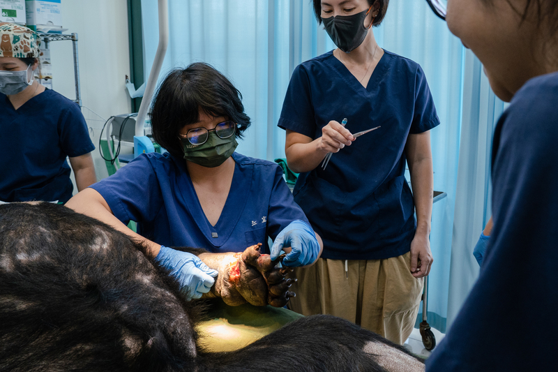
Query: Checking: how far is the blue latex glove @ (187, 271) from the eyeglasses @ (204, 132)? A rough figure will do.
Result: 0.4 m
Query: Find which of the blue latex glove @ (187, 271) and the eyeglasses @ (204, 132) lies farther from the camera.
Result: the eyeglasses
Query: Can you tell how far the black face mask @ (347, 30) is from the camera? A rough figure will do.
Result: 1.8 m
